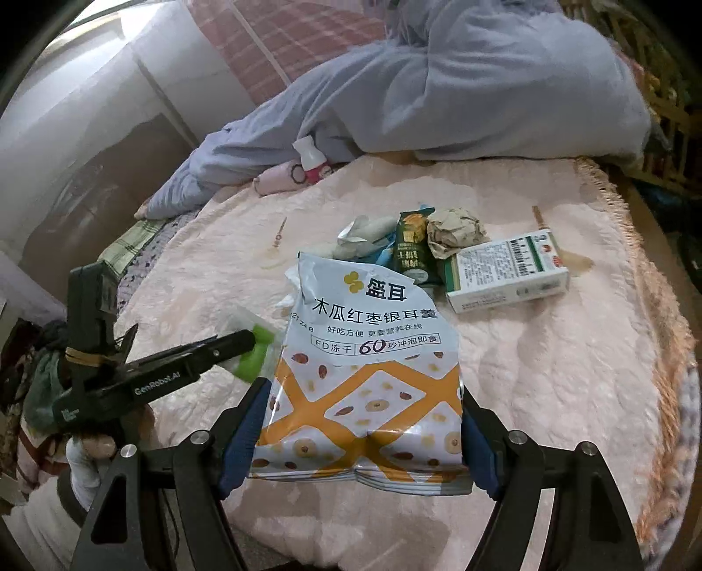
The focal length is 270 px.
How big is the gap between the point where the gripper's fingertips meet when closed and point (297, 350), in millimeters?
38

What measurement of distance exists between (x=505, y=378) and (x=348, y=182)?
379 millimetres

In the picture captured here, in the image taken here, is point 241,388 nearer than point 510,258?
No

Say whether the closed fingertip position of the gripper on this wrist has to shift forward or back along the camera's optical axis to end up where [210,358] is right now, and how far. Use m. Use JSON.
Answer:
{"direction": "forward", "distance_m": 0.034}

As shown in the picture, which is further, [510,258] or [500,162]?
[500,162]

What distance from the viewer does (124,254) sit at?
3.153 ft

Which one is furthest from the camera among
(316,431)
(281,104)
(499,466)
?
(281,104)

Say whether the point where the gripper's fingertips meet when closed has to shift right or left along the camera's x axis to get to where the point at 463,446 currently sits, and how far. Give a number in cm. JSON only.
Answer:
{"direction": "right", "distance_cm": 4.0}

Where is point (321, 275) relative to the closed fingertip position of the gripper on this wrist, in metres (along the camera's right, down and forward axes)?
(-0.016, -0.054, 0.001)

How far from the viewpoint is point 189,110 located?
1.247 meters

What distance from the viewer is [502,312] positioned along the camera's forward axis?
0.645 feet

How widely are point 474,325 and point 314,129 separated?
1.392ft

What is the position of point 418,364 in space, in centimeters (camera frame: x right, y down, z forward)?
(2.6, 2.1, 10.2)

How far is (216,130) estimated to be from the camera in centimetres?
140.7

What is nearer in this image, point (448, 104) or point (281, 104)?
point (448, 104)

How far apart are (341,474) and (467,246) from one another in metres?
0.204

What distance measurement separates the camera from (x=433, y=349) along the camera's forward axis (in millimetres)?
107

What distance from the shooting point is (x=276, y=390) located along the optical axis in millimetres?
95

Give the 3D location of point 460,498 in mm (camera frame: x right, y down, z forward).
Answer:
(66, 114, 126)

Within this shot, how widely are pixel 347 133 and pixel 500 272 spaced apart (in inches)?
14.60

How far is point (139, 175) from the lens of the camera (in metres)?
1.113

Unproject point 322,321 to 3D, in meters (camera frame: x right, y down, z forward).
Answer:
(-0.013, 0.005, 0.117)

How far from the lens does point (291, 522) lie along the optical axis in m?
0.160

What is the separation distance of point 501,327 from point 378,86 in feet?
1.143

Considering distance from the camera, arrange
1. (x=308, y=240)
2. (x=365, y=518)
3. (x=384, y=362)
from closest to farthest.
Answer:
1. (x=384, y=362)
2. (x=365, y=518)
3. (x=308, y=240)

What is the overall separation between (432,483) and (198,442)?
3.19 inches

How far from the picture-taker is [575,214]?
0.192m
